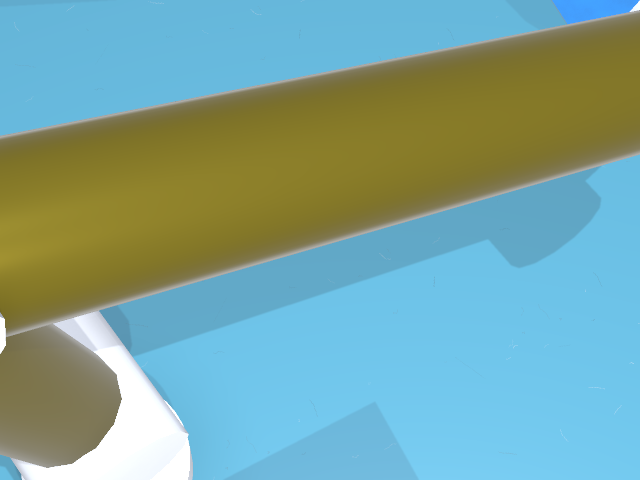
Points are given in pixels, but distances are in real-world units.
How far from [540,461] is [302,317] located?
0.151 m

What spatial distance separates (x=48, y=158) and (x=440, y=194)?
11.6cm

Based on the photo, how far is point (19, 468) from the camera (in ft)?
1.451

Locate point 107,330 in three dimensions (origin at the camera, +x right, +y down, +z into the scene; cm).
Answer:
(-8.9, 3.8, 45.7)

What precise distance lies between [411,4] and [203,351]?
10.34 inches

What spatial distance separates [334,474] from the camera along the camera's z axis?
0.579 meters

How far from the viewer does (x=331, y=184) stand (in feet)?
0.961

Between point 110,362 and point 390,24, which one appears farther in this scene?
point 390,24

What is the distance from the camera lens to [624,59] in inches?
13.72

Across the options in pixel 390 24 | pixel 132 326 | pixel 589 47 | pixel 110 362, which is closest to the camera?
pixel 589 47

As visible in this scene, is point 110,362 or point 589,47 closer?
point 589,47

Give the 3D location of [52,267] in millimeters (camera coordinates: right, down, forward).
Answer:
(-63, 6, 256)

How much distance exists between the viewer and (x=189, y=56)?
67.4 cm

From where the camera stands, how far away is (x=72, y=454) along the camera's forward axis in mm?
409

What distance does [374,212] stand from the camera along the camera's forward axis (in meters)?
0.308

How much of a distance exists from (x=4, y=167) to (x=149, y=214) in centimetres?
3.6

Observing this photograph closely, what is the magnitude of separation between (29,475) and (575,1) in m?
1.221

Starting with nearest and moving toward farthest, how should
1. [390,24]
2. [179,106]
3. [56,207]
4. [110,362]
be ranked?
[56,207] → [179,106] → [110,362] → [390,24]

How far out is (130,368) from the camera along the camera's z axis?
17.66 inches

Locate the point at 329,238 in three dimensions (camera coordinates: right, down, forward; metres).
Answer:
(0.003, 0.000, 0.308)

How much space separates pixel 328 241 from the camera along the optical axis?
31.2 centimetres

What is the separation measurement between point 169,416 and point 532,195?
0.295 m

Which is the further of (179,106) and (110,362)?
(110,362)
